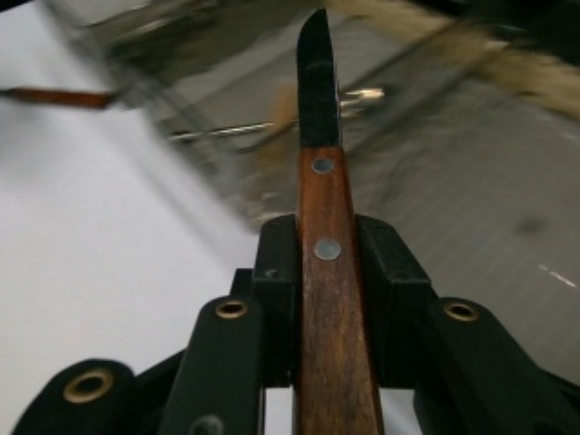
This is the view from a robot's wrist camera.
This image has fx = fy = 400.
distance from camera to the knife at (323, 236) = 3.5 inches
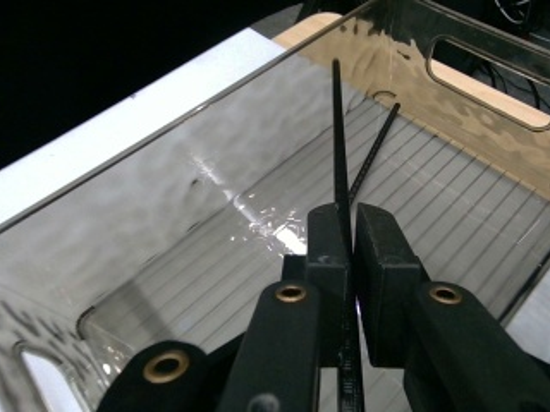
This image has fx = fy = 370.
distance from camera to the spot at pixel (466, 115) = 9.2 inches
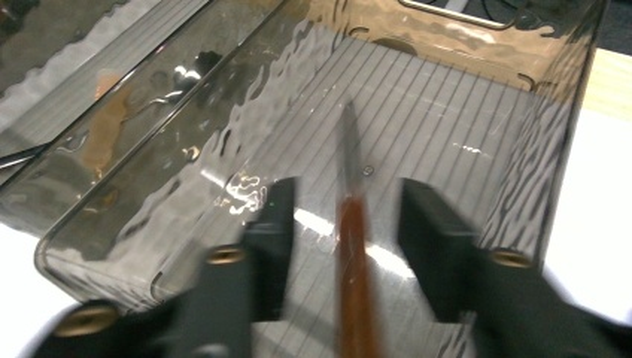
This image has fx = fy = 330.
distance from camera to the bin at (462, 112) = 8.8 inches
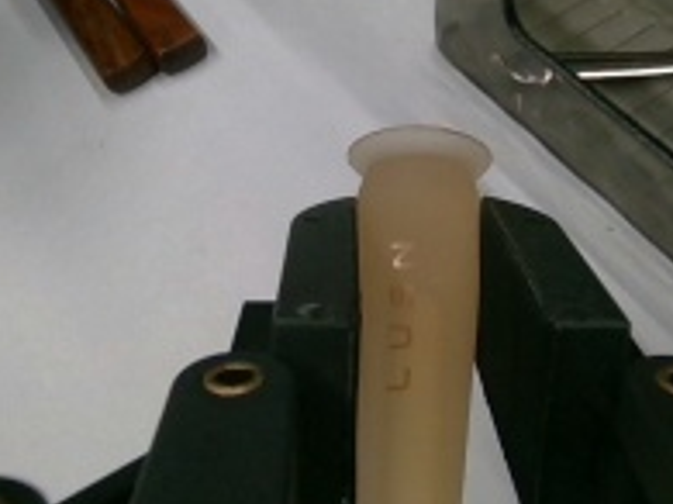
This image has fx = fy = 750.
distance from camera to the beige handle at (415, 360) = 3.2 inches
